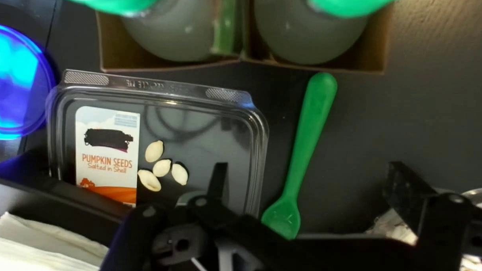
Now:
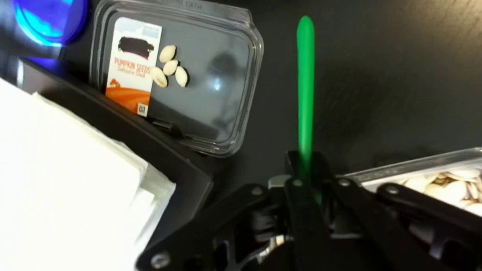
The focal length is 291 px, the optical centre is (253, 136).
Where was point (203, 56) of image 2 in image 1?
[198, 144]
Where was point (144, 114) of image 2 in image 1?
hidden
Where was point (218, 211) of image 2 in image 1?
on the gripper
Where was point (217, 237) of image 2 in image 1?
on the gripper
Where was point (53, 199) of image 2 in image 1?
out of view
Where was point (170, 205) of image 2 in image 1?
out of view
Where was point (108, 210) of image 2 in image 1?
out of view
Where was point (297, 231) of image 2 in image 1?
on the gripper
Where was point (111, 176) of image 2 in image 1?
out of view
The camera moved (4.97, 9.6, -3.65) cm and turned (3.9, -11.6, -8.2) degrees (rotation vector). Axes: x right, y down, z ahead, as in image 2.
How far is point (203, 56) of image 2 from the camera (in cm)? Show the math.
Same point in image 1: (198, 144)
Lens distortion: small
With the camera's turn undone = (198, 144) rotated by (-3.9, 11.6, 8.2) degrees = (255, 160)
Shift in y = 160 − 56 = 104 px
Pixels from centre = 160 − 136 = 24 px
Depth = (focal length × move down − pixels from centre × move ahead) ÷ shift = (291 × 9.6 − 24 × (-3.65)) ÷ 104 = (2793.6 − (-87.6)) ÷ 104 = 2881.2 ÷ 104 = 27.7 cm
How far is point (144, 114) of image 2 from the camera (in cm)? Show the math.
Same point in image 1: hidden, so can't triangulate
Estimated depth ≈ 30.4 cm
